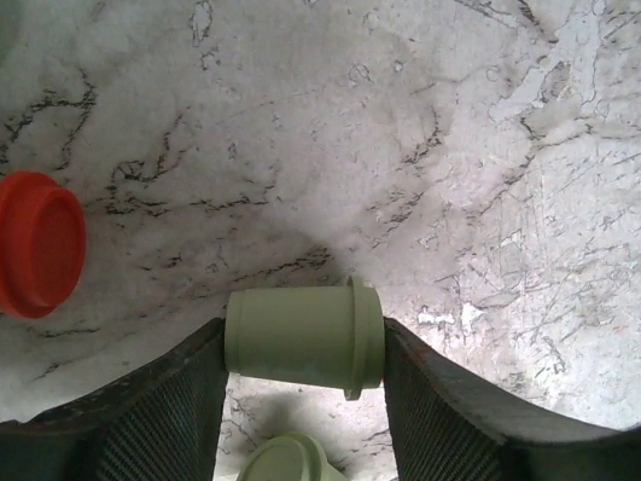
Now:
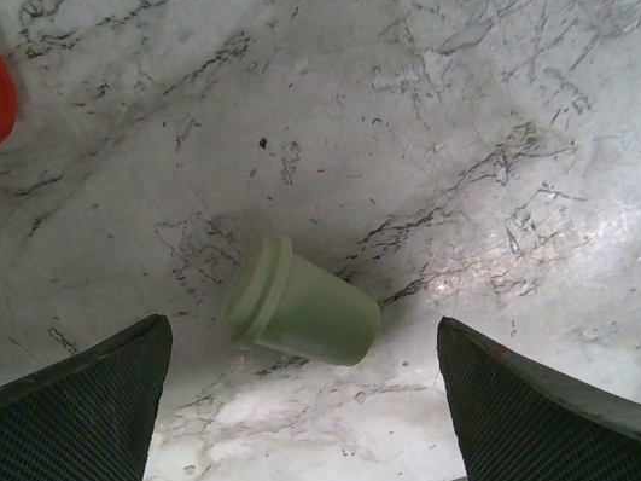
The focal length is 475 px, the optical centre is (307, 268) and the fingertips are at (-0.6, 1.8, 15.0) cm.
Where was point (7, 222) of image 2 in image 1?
[18, 360]
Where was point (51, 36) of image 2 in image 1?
[139, 200]
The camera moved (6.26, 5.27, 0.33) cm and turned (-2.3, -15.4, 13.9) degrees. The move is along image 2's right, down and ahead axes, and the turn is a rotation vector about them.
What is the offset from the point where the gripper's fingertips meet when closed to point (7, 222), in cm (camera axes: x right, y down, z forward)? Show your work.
Match in image 1: (18, 360)
Lens distortion: small
Corrected for the turn = (18, 360) rotated by (2.3, 15.4, -13.9) degrees = (196, 376)
Shift in x = 196 − 7 = 189 px
Pixels from centre = 196 − 307 = -111 px
Depth = (focal length × move right − pixels from centre × move ahead) ÷ shift = (475 × 6.26 − (-111) × 0.33) ÷ 189 = (2973.5 − (-36.63)) ÷ 189 = 3010.13 ÷ 189 = 15.9 cm
Right of the camera ≈ -10.2 cm
Down from the camera ≈ -1.6 cm
Offset = (right, down, depth) − fingertips = (-10.2, -1.6, 15.9) − (-0.6, 1.8, 15.0) = (-9.6, -3.4, 0.9) cm
Would the fingertips close on that exact spot? no
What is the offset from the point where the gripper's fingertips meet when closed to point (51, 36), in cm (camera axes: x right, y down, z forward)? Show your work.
Match in image 1: (139, 200)
Lens distortion: small
Corrected for the turn = (139, 200) rotated by (2.3, 15.4, -13.9) degrees = (259, 210)
Shift in x = 259 − 51 = 208 px
Pixels from centre = 259 − 307 = -48 px
Depth = (focal length × move right − pixels from centre × move ahead) ÷ shift = (475 × 6.26 − (-48) × 0.33) ÷ 208 = (2973.5 − (-15.84)) ÷ 208 = 2989.34 ÷ 208 = 14.4 cm
Right of the camera ≈ -7.9 cm
Down from the camera ≈ -7.1 cm
Offset = (right, down, depth) − fingertips = (-7.9, -7.1, 14.4) − (-0.6, 1.8, 15.0) = (-7.3, -8.9, -0.6) cm
Would the fingertips close on that exact spot? no
